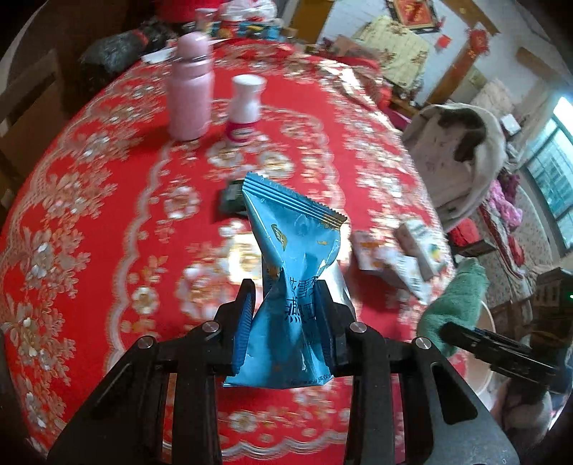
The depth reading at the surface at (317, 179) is 0.34 meters.
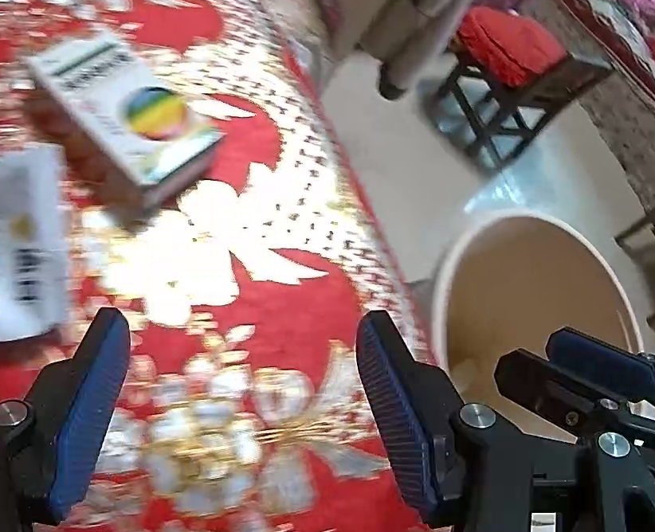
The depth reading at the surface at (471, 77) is 1.48 meters.
